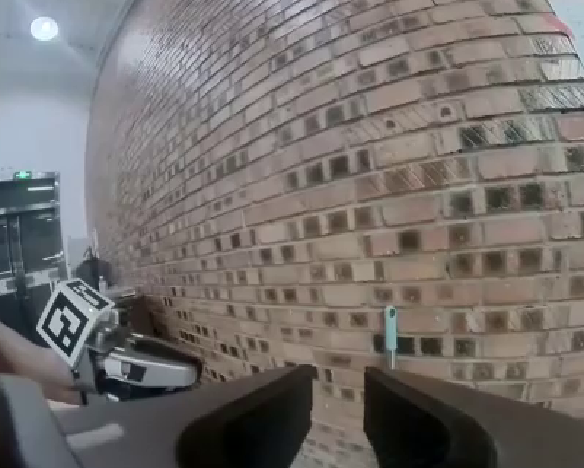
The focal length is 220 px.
How far into the scene is pixel x=204, y=156, counting from the camera? (Unit: cm) -> 81.0 centimeters
How far into the scene is pixel x=210, y=238, counting from the camera? (Unit: cm) -> 81.9 centimeters
How far into the scene is pixel x=481, y=223, counting from the camera? (Unit: cm) -> 31.0 centimeters
